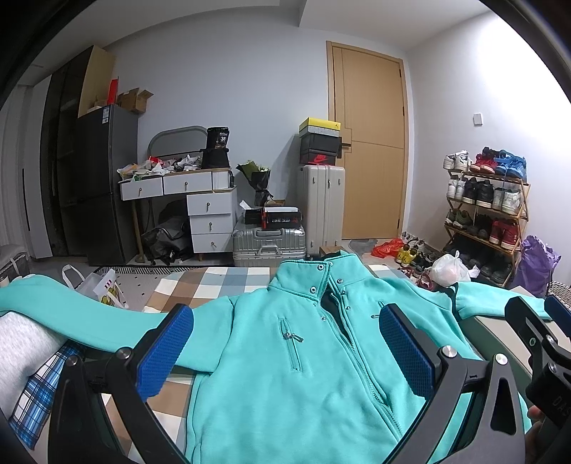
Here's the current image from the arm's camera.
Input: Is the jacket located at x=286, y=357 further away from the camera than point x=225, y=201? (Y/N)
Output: N
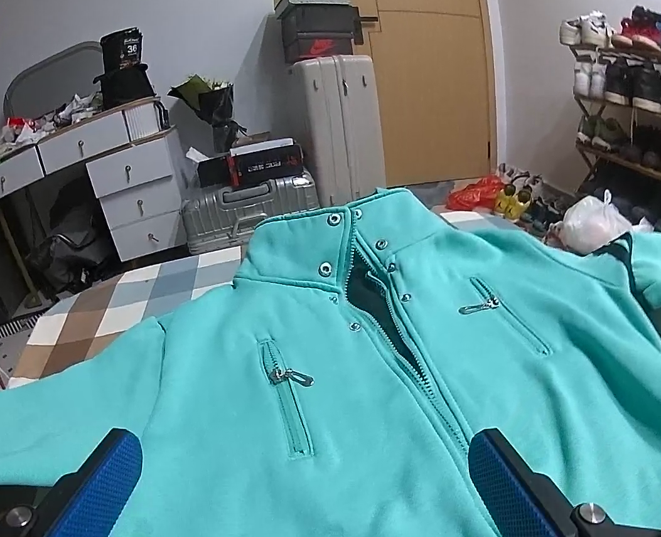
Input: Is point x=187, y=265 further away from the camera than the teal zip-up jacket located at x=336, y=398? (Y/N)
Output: Y
